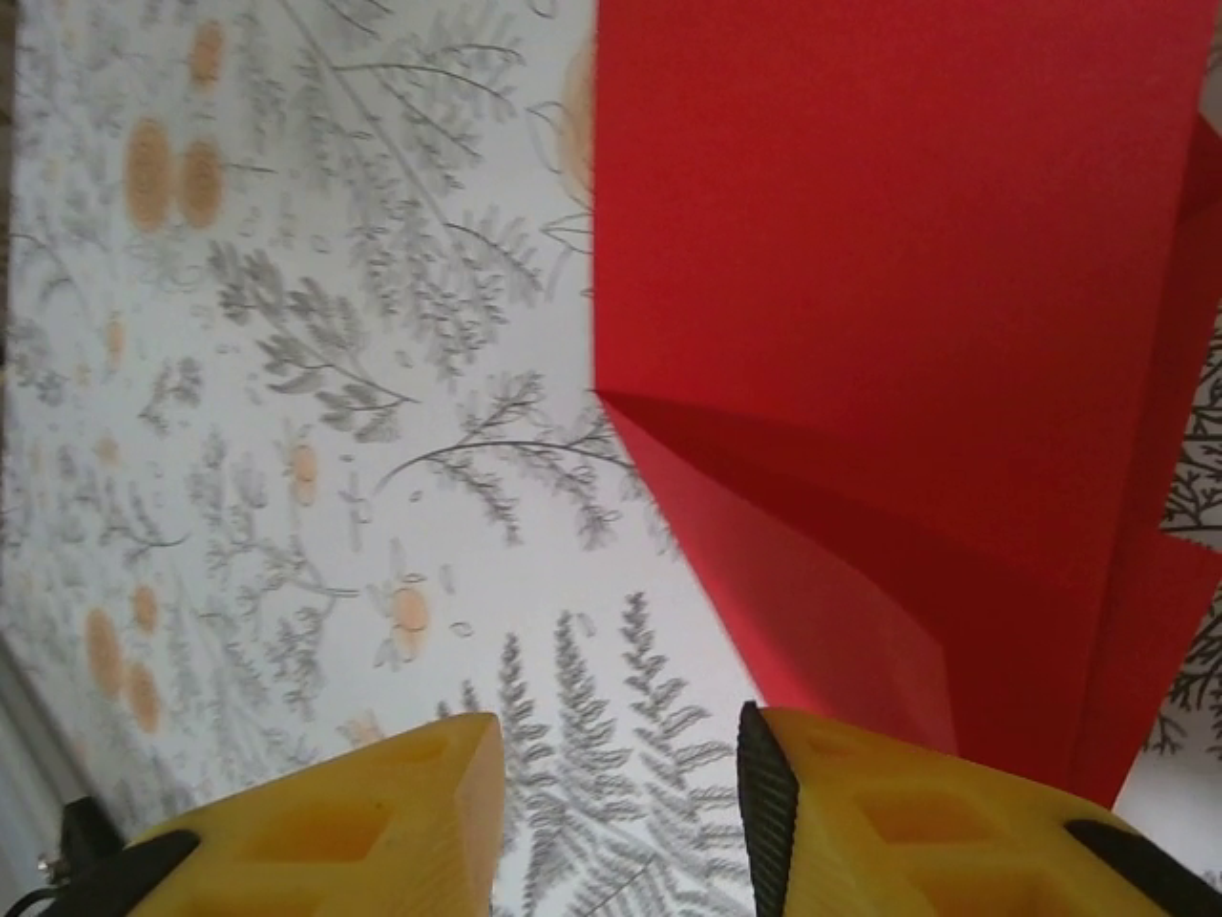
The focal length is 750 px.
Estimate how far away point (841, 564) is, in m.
0.110
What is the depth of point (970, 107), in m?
0.095
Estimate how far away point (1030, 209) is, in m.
0.092
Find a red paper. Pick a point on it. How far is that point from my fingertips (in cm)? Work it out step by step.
Where the fingertips would meet: at (626, 742), depth ≈ 9.3 cm
Red paper: at (884, 220), depth ≈ 10.3 cm
Forward = object depth − fingertip depth = 10.3 − 9.3 = 1.0 cm
Right of the fingertips ≈ 3.6 cm
Down from the fingertips ≈ -6.8 cm
Distance = √(forward² + right² + down²) = √(1.0² + 3.6² + (-6.8)²) = 7.8 cm
